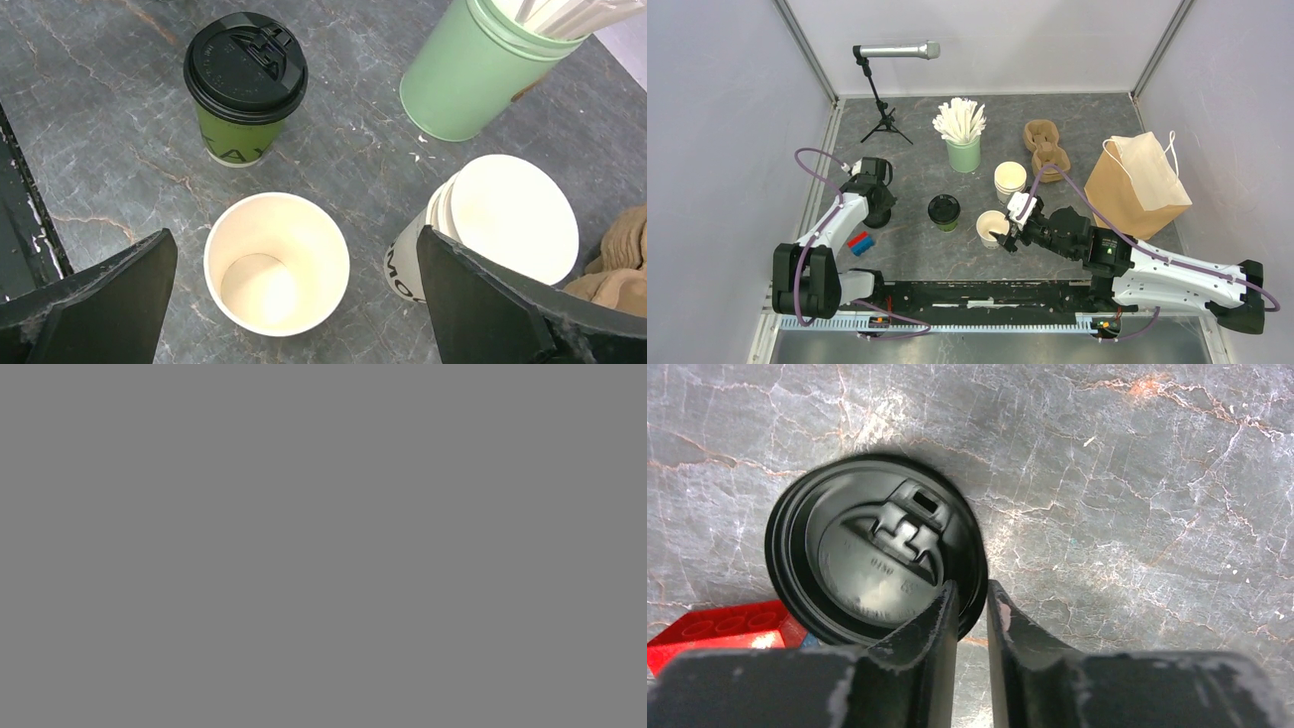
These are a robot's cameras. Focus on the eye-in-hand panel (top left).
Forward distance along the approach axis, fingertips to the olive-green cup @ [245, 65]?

about 0.179 m

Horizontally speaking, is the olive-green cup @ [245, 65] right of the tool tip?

no

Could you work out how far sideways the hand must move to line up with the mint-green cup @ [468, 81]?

right 0.154 m

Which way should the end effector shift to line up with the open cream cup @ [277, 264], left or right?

left

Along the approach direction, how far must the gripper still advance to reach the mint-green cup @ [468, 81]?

about 0.239 m

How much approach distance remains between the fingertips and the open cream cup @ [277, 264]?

about 0.102 m

